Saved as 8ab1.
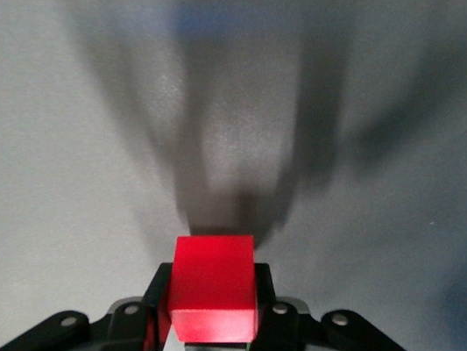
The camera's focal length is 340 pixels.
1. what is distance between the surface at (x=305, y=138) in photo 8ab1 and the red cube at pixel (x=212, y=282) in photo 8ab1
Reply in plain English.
Straight-line distance, the surface at (x=305, y=138) in photo 8ab1 to the red cube at pixel (x=212, y=282) in photo 8ab1: 6.9 centimetres.
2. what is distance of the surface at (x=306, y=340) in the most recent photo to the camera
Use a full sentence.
The z-distance from the camera to the surface at (x=306, y=340) in the most recent photo is 10.8 centimetres.
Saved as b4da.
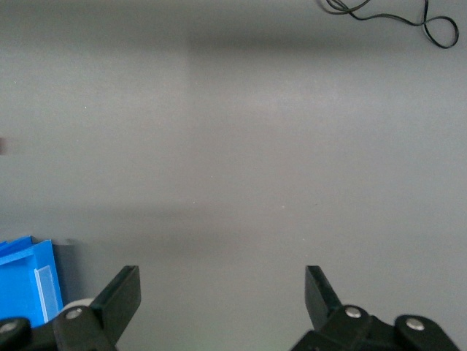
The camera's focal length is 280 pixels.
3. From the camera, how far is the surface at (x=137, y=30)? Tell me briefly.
The surface at (x=137, y=30) is at a depth of 56.7 centimetres.
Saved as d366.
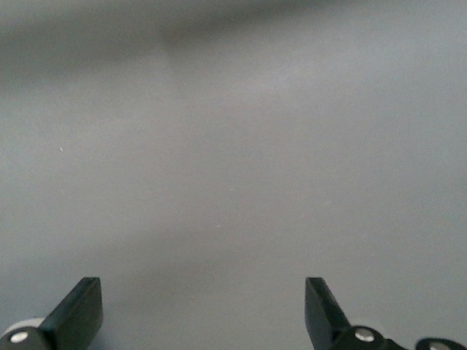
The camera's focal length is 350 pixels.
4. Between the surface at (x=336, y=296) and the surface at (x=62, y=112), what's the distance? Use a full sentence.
The surface at (x=62, y=112) lies at a distance from the surface at (x=336, y=296) of about 57.3 centimetres.
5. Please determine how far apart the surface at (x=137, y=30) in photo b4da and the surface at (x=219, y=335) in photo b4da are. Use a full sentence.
A string stretched from the surface at (x=137, y=30) in photo b4da to the surface at (x=219, y=335) in photo b4da would measure 69.0 centimetres.
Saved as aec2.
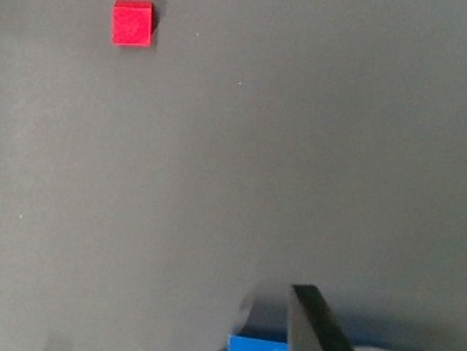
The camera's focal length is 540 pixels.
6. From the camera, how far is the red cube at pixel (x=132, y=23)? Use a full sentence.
The red cube at pixel (x=132, y=23) has a depth from the camera of 50.5 centimetres.
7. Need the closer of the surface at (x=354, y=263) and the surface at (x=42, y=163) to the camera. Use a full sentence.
When the surface at (x=354, y=263) and the surface at (x=42, y=163) are compared by distance to the camera, the closer is the surface at (x=42, y=163).
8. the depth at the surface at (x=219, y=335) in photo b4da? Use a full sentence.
The distance from the camera to the surface at (x=219, y=335) in photo b4da is 65.3 centimetres.
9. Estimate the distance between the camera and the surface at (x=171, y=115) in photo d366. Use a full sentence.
The depth of the surface at (x=171, y=115) in photo d366 is 58.3 centimetres.
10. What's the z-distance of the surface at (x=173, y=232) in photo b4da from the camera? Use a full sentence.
The z-distance from the camera to the surface at (x=173, y=232) in photo b4da is 62.0 centimetres.
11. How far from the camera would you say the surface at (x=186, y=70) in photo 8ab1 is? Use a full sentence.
Relative to the camera, the surface at (x=186, y=70) in photo 8ab1 sits at a depth of 11.8 centimetres.
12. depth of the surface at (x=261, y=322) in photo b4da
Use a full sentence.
Along the camera's viewing axis, the surface at (x=261, y=322) in photo b4da is 64.7 centimetres out.
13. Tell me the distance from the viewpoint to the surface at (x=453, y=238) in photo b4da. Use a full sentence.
Looking through the camera, the surface at (x=453, y=238) in photo b4da is about 62.0 centimetres away.
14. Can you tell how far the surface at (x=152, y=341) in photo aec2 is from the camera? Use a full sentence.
From the lens, the surface at (x=152, y=341) in photo aec2 is about 71.9 centimetres away.
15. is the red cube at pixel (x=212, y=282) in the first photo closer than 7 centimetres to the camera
No
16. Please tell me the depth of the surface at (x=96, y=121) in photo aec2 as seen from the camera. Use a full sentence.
The camera is separated from the surface at (x=96, y=121) in photo aec2 by 57.2 centimetres.
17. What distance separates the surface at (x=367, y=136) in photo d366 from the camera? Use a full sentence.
Relative to the camera, the surface at (x=367, y=136) in photo d366 sits at a depth of 59.6 centimetres.
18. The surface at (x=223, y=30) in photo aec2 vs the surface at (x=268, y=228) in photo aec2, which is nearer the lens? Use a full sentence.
Comparing how far the surface at (x=223, y=30) in photo aec2 and the surface at (x=268, y=228) in photo aec2 are from the camera, the nearer is the surface at (x=223, y=30) in photo aec2.
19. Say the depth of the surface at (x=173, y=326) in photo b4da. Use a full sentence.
The surface at (x=173, y=326) in photo b4da lies at roughly 65.0 centimetres from the camera.
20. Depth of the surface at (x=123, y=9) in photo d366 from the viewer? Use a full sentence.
The scene depth at the surface at (x=123, y=9) in photo d366 is 55.3 centimetres.
